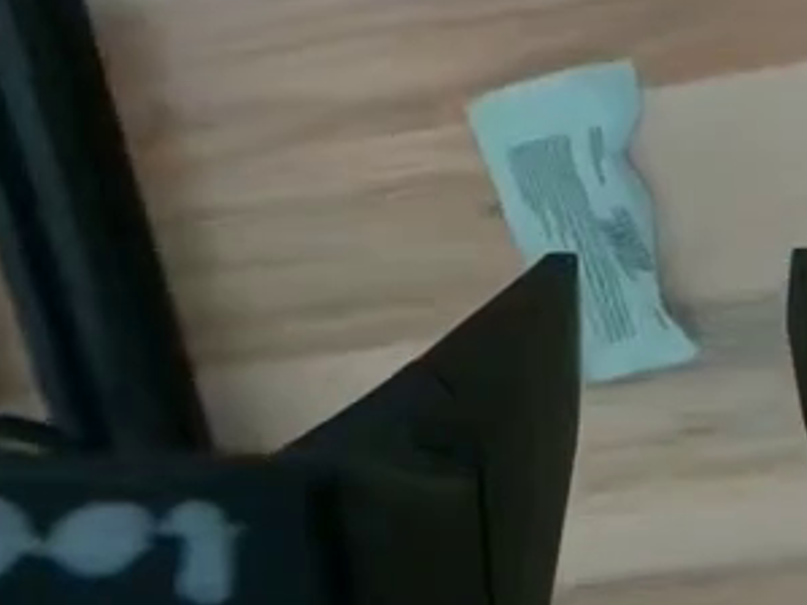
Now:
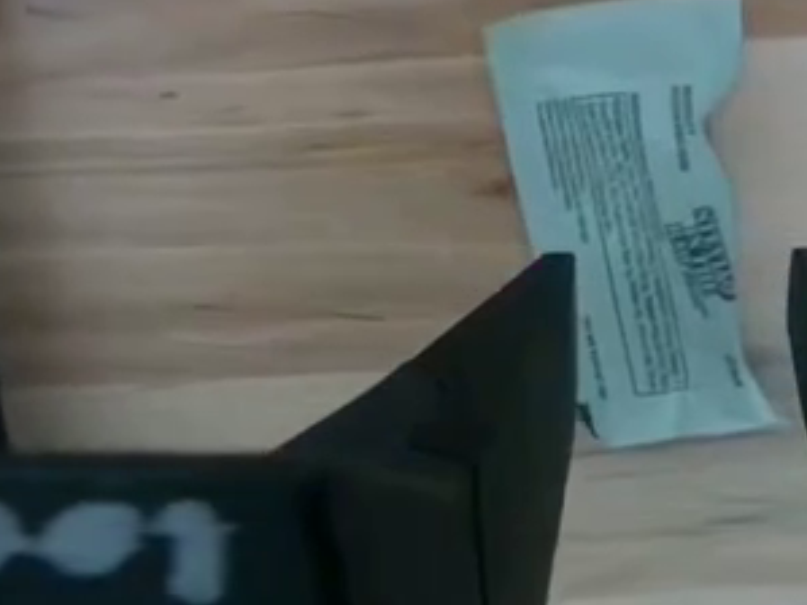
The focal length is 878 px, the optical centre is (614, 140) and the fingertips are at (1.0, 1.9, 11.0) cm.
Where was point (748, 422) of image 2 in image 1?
[681, 356]
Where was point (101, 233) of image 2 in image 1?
[245, 263]
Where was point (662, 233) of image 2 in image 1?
[598, 227]
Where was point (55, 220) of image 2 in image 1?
[217, 257]
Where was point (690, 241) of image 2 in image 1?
[614, 230]
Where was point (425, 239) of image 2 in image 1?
[452, 247]
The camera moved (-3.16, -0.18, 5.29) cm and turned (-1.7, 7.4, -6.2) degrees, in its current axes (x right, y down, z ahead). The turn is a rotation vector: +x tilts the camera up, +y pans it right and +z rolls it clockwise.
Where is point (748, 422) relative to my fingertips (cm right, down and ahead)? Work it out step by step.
Same point in image 1: (681, 356)
Lens distortion: small
Corrected for the turn = (681, 356) rotated by (1.7, -7.4, 6.2) degrees = (545, 328)
Parallax in x = 545 - 748 = -203 px
Pixels from centre = 545 - 614 = -69 px
Depth = (focal length * move right - pixels from centre * move ahead) / parallax = (878 * (-3.16) - (-69) * 5.29) / (-203) = (-2774.48 - (-365.01)) / (-203) = -2409.47 / (-203) = 11.9 cm
Right of the camera = (x - centre x) * depth / focal length = (748 - 614) * 11.9 / 878 = 1.8 cm
Down from the camera = (y - centre y) * depth / focal length = (422 - 140) * 11.9 / 878 = 3.8 cm
Offset = (right, down, depth) - fingertips = (1.8, 3.8, 11.9) - (1.0, 1.9, 11.0) = (0.8, 1.9, 0.9) cm
Between the fingers? no
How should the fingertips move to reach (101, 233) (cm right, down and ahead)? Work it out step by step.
Same point in image 1: (245, 263)
Lens distortion: small
Corrected for the turn = (245, 263) rotated by (1.7, -7.4, 6.2) degrees = (94, 194)
Parallax in y = 194 - 233 = -39 px
Pixels from centre = 194 - 140 = 54 px
Depth = (focal length * move down - pixels from centre * move ahead) / parallax = (878 * (-0.18) - 54 * 5.29) / (-39) = (-158.04 - 285.66) / (-39) = -443.7 / (-39) = 11.4 cm
Right of the camera = (x - centre x) * depth / focal length = (101 - 614) * 11.4 / 878 = -6.7 cm
Down from the camera = (y - centre y) * depth / focal length = (233 - 140) * 11.4 / 878 = 1.2 cm
Offset = (right, down, depth) - fingertips = (-6.7, 1.2, 11.4) - (1.0, 1.9, 11.0) = (-7.7, -0.7, 0.4) cm
Between the fingers? no
